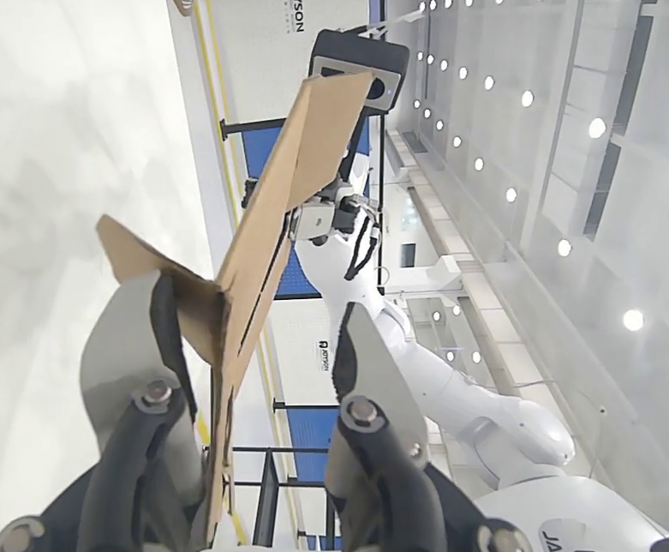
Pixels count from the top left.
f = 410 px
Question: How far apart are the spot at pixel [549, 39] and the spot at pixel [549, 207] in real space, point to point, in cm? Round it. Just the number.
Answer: 169

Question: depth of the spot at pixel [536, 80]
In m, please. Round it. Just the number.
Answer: 4.88

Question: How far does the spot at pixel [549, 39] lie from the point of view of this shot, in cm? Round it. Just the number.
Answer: 459

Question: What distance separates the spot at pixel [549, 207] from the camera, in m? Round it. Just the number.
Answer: 4.99

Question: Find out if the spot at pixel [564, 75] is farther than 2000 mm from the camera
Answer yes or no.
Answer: yes

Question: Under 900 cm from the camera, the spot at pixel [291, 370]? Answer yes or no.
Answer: yes

